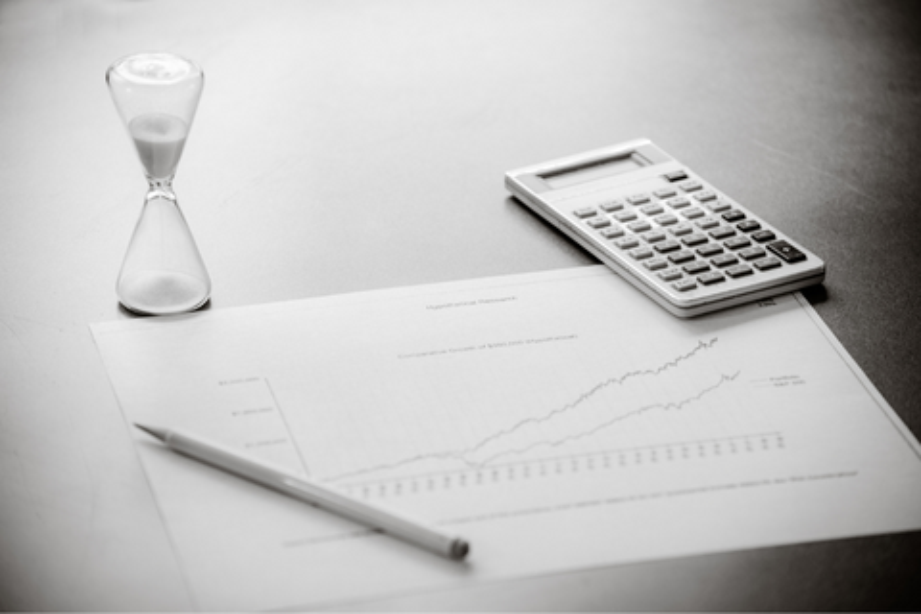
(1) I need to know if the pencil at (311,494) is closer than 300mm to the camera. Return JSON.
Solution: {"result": false}
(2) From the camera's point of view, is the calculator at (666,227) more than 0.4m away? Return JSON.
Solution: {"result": true}
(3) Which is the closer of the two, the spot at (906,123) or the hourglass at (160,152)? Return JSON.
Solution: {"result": "hourglass at (160,152)"}
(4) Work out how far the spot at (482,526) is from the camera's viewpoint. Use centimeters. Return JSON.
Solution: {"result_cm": 71.1}
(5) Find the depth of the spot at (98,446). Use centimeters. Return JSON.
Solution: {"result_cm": 74.5}
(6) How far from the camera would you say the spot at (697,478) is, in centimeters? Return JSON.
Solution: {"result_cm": 73.6}
